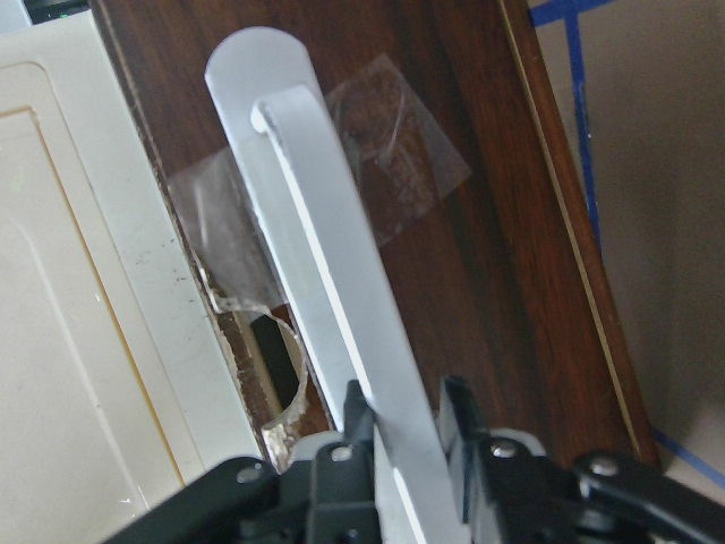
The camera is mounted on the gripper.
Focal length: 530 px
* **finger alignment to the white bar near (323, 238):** Left: 0.9 inches / up: 2.0 inches.
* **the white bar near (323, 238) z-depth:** 5.2 inches.
